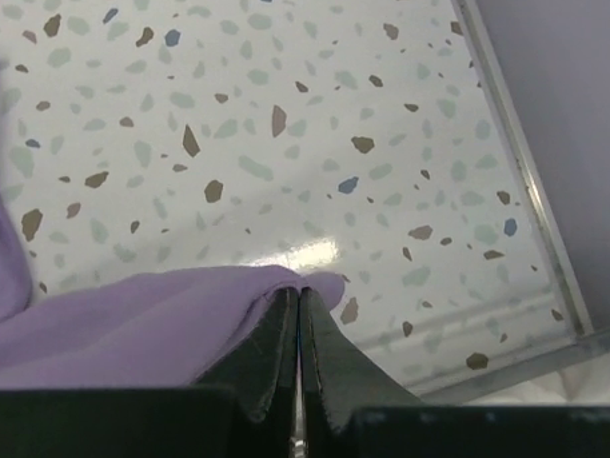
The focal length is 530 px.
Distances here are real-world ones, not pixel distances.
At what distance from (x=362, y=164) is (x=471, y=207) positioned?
10.1cm

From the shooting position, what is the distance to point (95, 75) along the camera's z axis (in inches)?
16.72

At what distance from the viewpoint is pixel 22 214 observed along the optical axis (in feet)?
1.308

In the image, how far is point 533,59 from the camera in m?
0.483

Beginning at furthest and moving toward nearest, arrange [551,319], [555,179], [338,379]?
[555,179] > [551,319] > [338,379]

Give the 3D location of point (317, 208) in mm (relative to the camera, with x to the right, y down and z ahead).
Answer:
(10, -16, 432)

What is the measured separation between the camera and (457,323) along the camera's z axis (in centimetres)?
43.1

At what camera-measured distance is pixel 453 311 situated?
43.3 centimetres

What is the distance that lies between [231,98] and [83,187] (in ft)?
0.454

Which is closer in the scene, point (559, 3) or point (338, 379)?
point (338, 379)

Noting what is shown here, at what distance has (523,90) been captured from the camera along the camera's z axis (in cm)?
50.4

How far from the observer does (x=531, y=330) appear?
1.442 feet

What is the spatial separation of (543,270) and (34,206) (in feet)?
1.378

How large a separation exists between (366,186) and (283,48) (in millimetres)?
138

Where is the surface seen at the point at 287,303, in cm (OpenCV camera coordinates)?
(-0.4, 1.9, 13.2)

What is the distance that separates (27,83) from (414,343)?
0.373m

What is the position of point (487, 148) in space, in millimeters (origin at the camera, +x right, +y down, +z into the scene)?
(160, -70, 462)

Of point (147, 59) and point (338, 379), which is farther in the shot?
point (147, 59)

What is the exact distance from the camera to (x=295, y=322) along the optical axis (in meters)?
0.118

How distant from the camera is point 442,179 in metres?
0.451

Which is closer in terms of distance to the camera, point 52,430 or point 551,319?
point 52,430

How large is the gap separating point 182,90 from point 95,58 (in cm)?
7.4

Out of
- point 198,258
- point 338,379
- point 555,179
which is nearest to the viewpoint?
point 338,379
